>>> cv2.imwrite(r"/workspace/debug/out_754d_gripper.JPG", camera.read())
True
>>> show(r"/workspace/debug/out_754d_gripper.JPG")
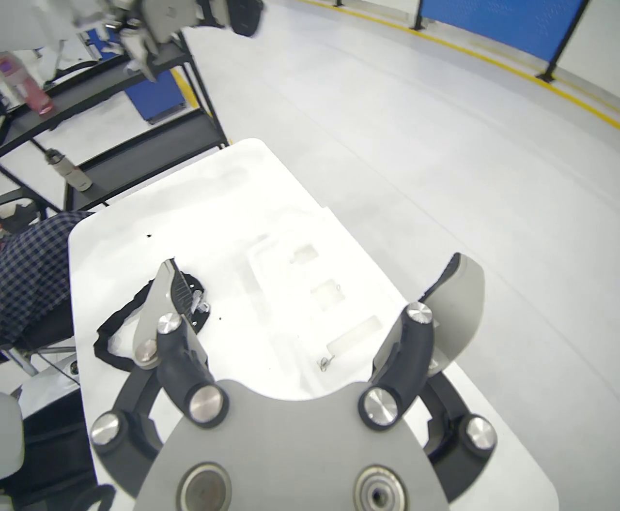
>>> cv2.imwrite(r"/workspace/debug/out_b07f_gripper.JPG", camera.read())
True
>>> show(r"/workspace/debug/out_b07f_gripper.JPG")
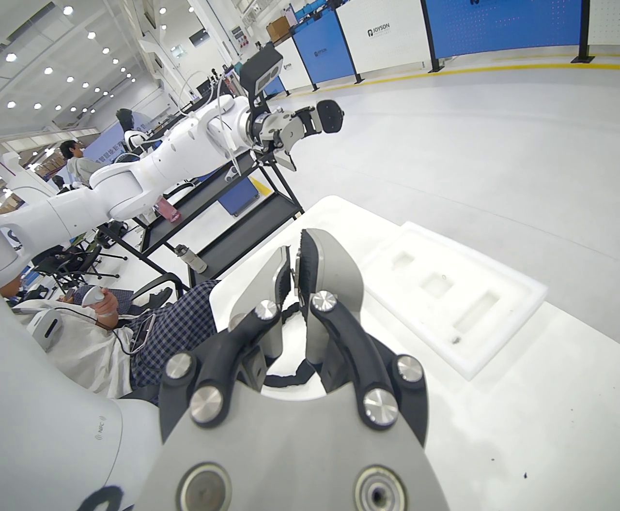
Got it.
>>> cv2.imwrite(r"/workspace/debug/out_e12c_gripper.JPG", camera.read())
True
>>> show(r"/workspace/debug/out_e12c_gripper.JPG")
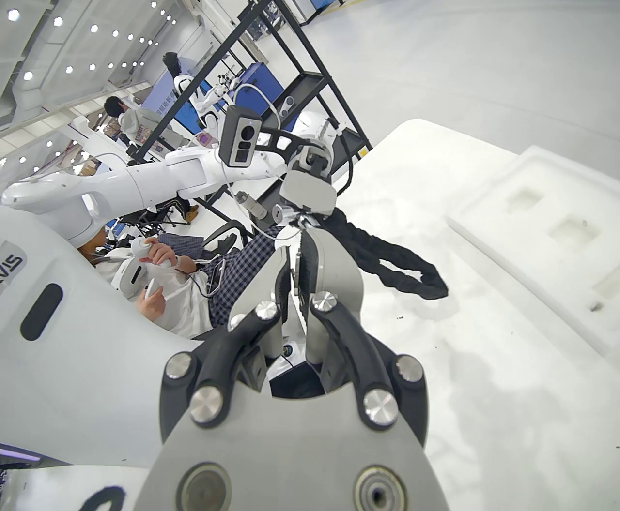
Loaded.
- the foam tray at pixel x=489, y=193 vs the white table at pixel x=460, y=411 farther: The foam tray
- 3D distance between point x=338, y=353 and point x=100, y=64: 771.8 cm
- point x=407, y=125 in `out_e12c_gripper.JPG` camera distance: 68.6 cm
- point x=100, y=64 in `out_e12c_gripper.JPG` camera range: 476.7 cm
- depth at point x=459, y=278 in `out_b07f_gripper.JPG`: 44.7 cm
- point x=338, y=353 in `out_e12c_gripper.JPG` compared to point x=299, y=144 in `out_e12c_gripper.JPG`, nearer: Point x=338, y=353 in `out_e12c_gripper.JPG`
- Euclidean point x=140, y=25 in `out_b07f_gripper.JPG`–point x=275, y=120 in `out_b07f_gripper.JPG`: 751.7 cm
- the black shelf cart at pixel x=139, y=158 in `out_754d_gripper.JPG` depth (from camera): 109.0 cm
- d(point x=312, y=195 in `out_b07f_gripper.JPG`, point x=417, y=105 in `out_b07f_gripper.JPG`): 156.8 cm
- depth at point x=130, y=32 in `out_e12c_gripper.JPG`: 472.5 cm
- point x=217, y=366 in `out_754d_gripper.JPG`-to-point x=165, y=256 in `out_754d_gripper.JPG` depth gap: 12.4 cm
